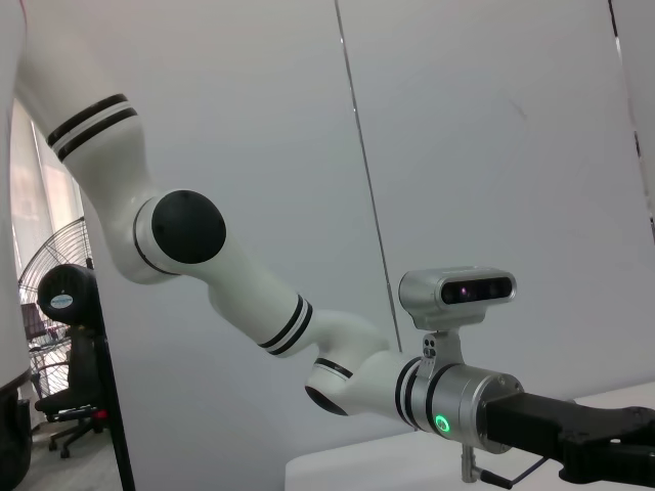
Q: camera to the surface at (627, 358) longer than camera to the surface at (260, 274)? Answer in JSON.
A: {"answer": true}
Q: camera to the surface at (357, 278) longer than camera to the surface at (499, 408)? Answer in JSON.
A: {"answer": true}
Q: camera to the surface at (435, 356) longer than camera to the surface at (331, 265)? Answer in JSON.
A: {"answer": false}
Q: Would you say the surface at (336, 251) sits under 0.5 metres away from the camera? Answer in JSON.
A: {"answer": false}
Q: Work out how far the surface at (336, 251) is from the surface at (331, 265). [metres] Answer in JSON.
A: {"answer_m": 0.022}
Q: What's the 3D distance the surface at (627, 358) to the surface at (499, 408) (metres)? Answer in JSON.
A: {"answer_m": 0.539}
